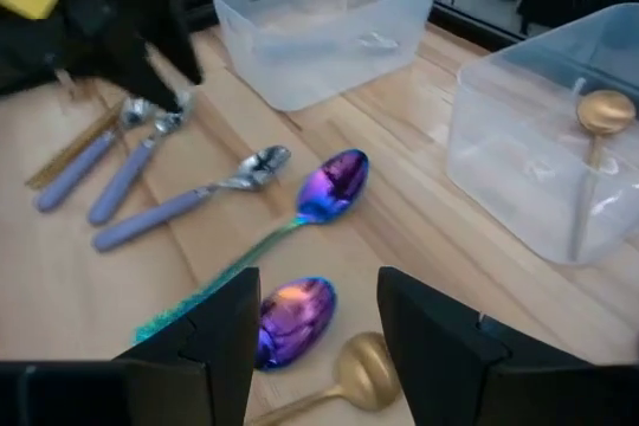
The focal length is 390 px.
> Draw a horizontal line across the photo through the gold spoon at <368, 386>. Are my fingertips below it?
No.
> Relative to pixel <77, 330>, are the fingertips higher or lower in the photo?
Higher.
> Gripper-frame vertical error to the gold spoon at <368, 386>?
Down by 9.6 centimeters.
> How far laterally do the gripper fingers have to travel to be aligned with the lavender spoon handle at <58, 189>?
Left by 20.4 centimeters.
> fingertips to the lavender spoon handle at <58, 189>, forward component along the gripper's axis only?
~21.2 centimeters.
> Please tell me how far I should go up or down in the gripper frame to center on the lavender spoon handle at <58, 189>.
Down by 3.9 centimeters.
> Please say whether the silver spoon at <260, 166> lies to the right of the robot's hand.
No.
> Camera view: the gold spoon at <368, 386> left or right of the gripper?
Right.
